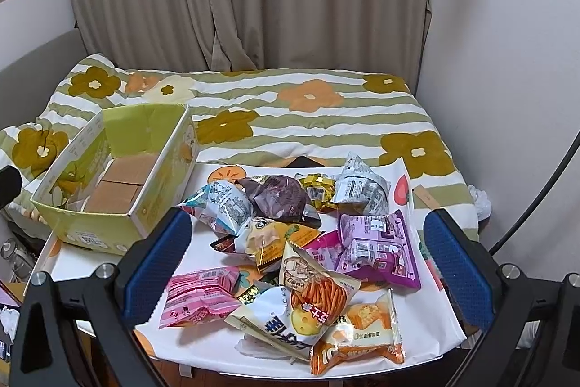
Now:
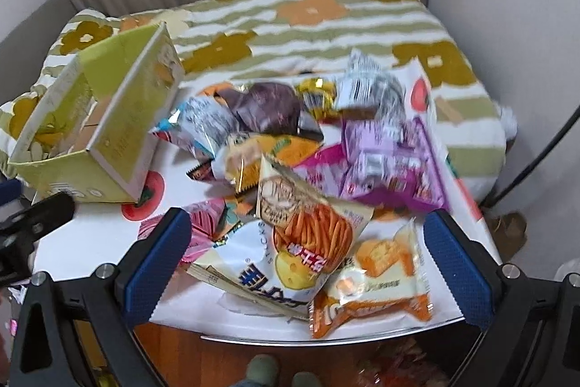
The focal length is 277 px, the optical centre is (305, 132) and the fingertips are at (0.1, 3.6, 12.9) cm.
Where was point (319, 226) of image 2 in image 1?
[324, 292]
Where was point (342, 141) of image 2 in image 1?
[338, 229]
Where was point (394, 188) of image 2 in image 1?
[377, 266]
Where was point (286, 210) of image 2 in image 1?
[303, 280]
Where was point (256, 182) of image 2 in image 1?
[275, 258]
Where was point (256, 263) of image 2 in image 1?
[278, 316]
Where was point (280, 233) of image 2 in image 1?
[298, 296]
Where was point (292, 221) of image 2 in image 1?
[307, 288]
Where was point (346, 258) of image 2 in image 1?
[340, 316]
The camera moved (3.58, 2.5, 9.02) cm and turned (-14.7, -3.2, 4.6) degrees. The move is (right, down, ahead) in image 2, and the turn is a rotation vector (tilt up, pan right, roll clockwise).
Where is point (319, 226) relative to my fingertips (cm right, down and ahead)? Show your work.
Match in image 1: (324, 292)
Lens distortion: too large to triangulate
Depth ≈ 19.5 cm
Right of the camera ≈ 1.0 cm
Down from the camera ≈ 6.9 cm
Offset = (right, down, depth) - fingertips = (1.0, 6.9, 19.5) - (0.1, 3.6, 12.9) = (0.9, 3.3, 6.6) cm
Would closing now pinch that exact spot? no
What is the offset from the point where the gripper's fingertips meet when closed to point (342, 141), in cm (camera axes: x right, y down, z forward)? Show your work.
Match in image 1: (338, 229)
Lens distortion: too large to triangulate
Depth ≈ 31.8 cm
Right of the camera = (x - centre x) · depth / focal length = (342 - 305) · 31.8 / 277 = 4.2 cm
Down from the camera = (y - centre y) · depth / focal length = (141 - 132) · 31.8 / 277 = 1.0 cm
Offset = (right, down, depth) - fingertips = (4.2, 1.0, 31.8) - (0.1, 3.6, 12.9) = (4.1, -2.6, 18.9) cm
Would closing now pinch that exact spot? no
